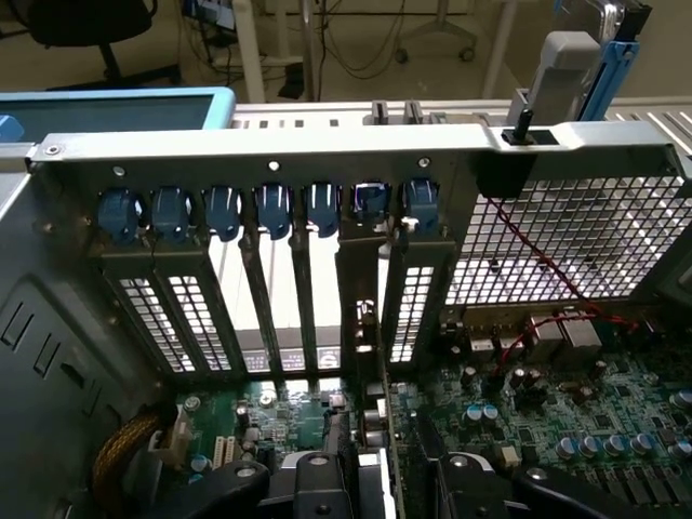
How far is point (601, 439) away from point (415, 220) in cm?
16.8

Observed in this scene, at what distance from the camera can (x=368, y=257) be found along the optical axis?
17.8cm

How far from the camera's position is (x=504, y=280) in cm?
23.0

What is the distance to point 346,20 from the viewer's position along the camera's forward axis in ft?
9.890

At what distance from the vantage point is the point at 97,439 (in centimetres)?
17.6

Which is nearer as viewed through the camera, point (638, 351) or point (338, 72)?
point (638, 351)

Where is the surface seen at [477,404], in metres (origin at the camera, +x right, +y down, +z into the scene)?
(0.076, 0.080, 0.242)

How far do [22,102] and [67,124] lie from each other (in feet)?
0.249

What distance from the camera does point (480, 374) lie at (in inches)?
9.98

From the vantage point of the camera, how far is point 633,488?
8.23 inches

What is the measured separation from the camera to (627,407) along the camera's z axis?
242mm

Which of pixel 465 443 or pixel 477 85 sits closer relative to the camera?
pixel 465 443

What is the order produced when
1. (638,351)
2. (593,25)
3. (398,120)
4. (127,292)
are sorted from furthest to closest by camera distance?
(398,120), (593,25), (638,351), (127,292)

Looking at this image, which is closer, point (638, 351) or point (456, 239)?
point (456, 239)

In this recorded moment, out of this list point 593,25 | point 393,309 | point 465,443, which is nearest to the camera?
point 393,309

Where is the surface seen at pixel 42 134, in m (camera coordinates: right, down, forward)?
(-0.295, -0.127, 0.410)

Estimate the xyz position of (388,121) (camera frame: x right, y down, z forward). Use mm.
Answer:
(48, -159, 473)

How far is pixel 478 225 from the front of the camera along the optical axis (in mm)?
197

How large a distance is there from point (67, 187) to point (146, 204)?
28mm

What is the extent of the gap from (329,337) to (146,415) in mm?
127

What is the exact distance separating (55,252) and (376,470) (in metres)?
0.138

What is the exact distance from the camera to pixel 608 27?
31.3cm

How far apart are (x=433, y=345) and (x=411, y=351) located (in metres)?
0.028
